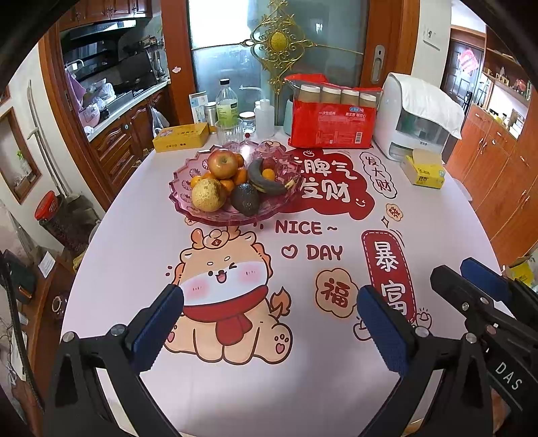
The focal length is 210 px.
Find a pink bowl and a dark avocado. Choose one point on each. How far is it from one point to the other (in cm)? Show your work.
Pink bowl: at (269, 149), depth ~ 48.1 cm
Dark avocado: at (243, 198), depth ~ 38.7 cm
Gap across the image ~ 14.5 cm
Depth gap = 48.1 - 38.7 = 9.4 cm
Straight-line distance = sqrt(gap across the image**2 + depth gap**2) = sqrt(14.5**2 + 9.4**2) = 17.3 cm
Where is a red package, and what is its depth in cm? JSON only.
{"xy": [320, 125], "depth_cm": 53.2}
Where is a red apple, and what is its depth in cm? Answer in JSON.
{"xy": [221, 161], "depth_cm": 40.6}
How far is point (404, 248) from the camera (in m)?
0.38
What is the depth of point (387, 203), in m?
0.46
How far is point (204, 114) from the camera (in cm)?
62.5
